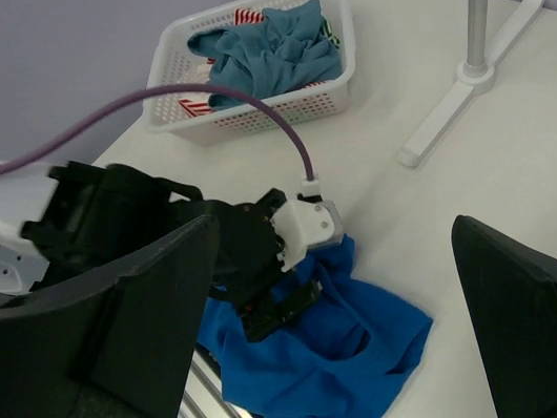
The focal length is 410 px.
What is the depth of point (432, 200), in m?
0.556
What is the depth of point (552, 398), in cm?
8.1
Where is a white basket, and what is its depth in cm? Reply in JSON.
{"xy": [322, 100], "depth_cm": 61.5}
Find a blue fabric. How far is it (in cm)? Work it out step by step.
Pixel: (343, 360)
Edge pixels: (223, 391), (410, 304)
Apparent size = sqrt((410 - 223)**2 + (391 - 304)**2) = 206 px
Real size ~ 24.0 cm
Depth = focal length * real size / apparent size = 410 * 24.0 / 206 = 47.8 cm
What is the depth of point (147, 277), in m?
0.093
